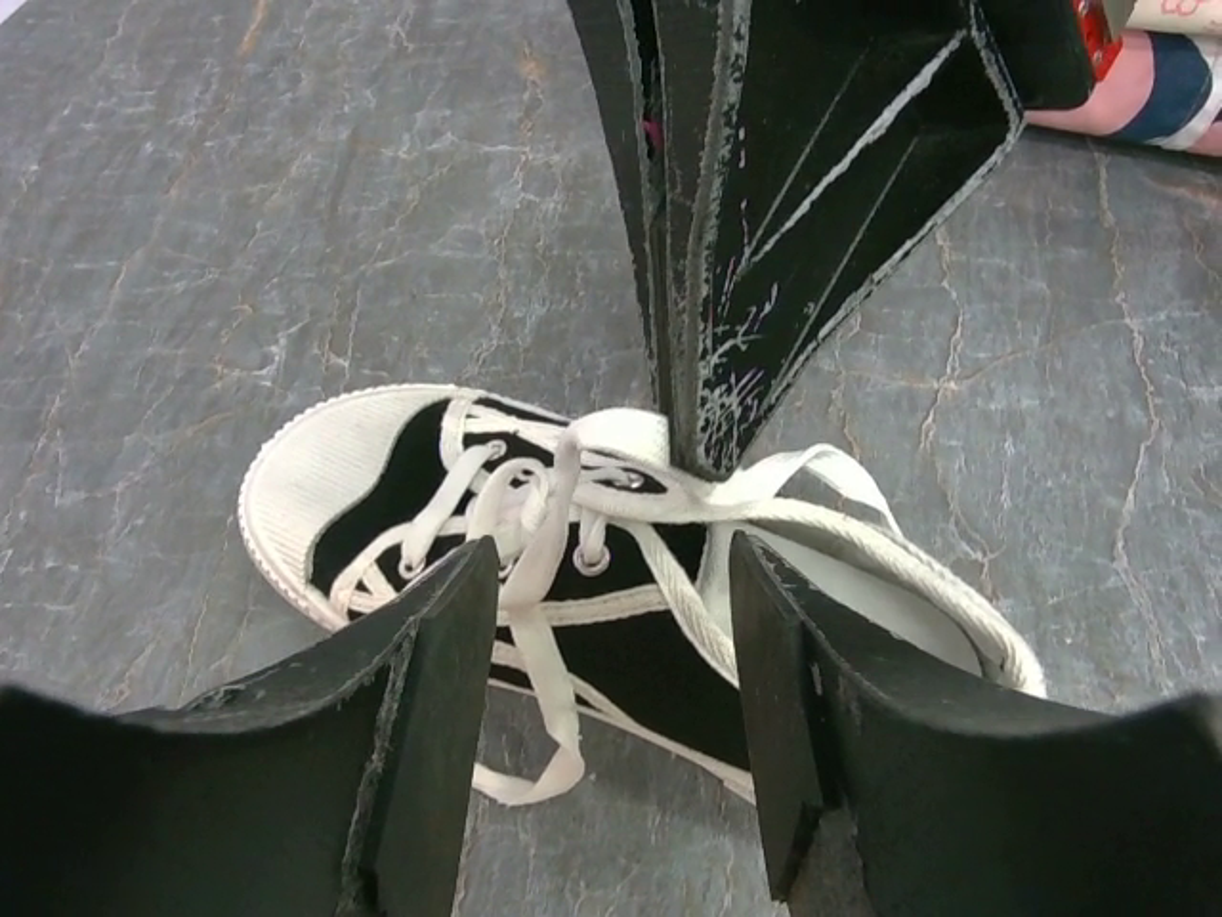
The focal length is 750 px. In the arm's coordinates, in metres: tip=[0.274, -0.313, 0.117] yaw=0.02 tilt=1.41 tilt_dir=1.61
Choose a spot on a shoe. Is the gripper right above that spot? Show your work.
Shoe: pixel (388, 476)
Where the gripper would land: (628, 602)
Error right in the picture ~ -0.080 m
Error up in the picture ~ 0.057 m
Picture right, in the arm's axes = (cos(yaw), sin(yaw)) = (cos(0.02), sin(0.02)) = (1.000, 0.020)
Picture up, in the arm's axes = (-sin(yaw), cos(yaw)) = (-0.020, 1.000)
Move = error right * picture right + error up * picture up = -0.080 * (1.000, 0.020) + 0.057 * (-0.020, 1.000) = (-0.081, 0.055) m
Goal = tip + move = (0.274, -0.313) + (-0.081, 0.055) = (0.193, -0.258) m
Distance to move = sqrt((-0.081)**2 + 0.055**2) = 0.098 m
Lined up (within 0.02 m)? 0.098 >= 0.02, so no
